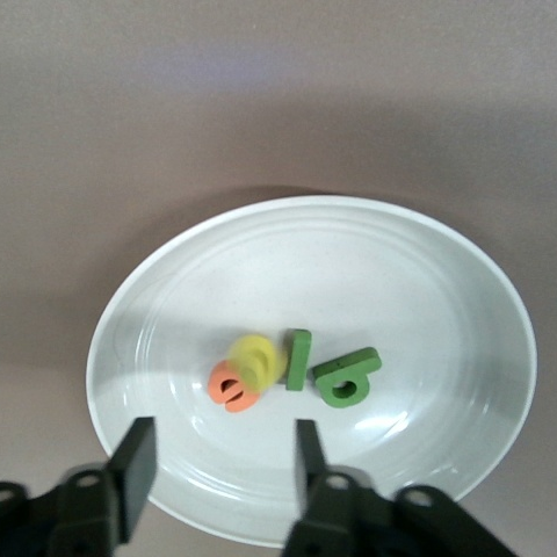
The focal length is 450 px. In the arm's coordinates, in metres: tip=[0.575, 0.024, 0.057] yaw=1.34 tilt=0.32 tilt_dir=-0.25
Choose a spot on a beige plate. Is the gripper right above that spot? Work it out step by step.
Beige plate: pixel (370, 267)
Spot straight below the gripper: (233, 359)
Offset right in the image ≈ 0.061 m
Offset up in the image ≈ 0.046 m
Image right, in the arm's axes = (cos(yaw), sin(yaw)) = (cos(1.34), sin(1.34)) = (0.229, 0.973)
Image up, in the arm's axes = (-sin(yaw), cos(yaw)) = (-0.973, 0.229)
Move = offset right * image right + offset up * image up = 0.061 * (0.229, 0.973) + 0.046 * (-0.973, 0.229) = (-0.031, 0.070) m
Goal = tip + move = (0.575, 0.024) + (-0.031, 0.070) = (0.544, 0.094) m
Length of the move = sqrt((-0.031)^2 + 0.070^2) = 0.077 m
Lined up (within 0.02 m)? 0.077 >= 0.02, so no
